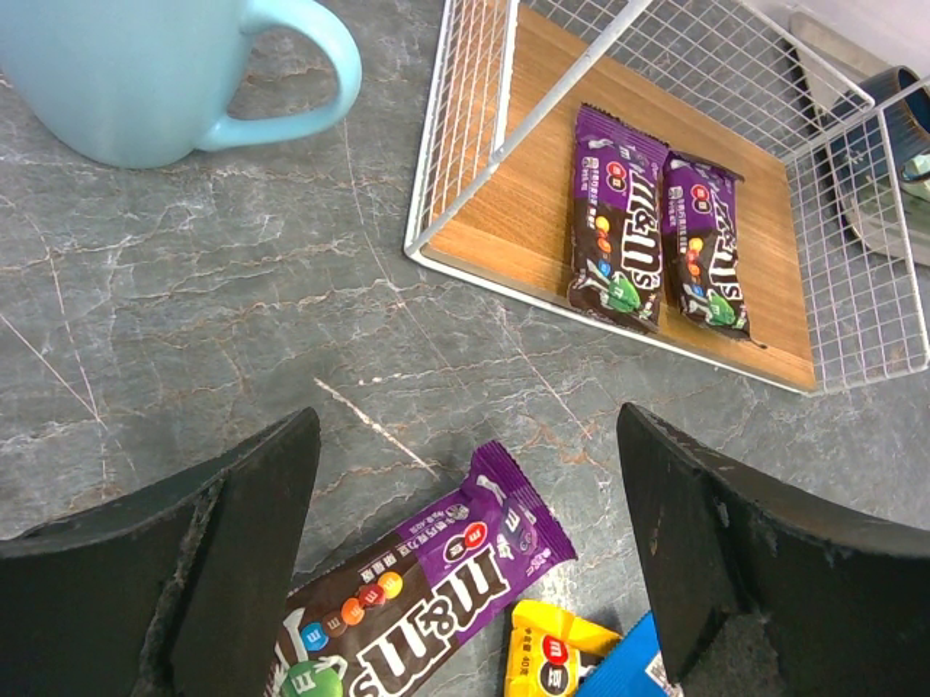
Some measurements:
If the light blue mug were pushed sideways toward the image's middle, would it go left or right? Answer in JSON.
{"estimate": "right"}
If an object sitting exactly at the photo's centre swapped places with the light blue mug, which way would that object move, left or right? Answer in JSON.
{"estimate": "left"}
